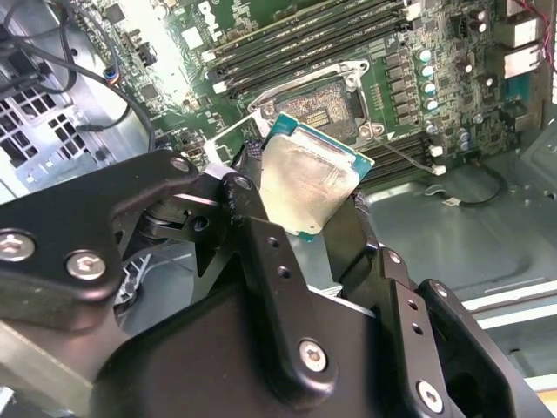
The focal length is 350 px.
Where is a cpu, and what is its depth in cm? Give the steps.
Pixel: (309, 186)
Endpoints: (261, 157), (343, 202)
Apparent span = sqrt((343 - 261)**2 + (202 - 157)**2) = 94 px
Physical span ~ 4.1 cm
Distance from the camera = focal length * physical span / apparent span = 350 * 4.1 / 94 = 15.3 cm
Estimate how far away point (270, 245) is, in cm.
8.5
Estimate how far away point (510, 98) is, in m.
0.280
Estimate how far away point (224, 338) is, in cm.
6.4
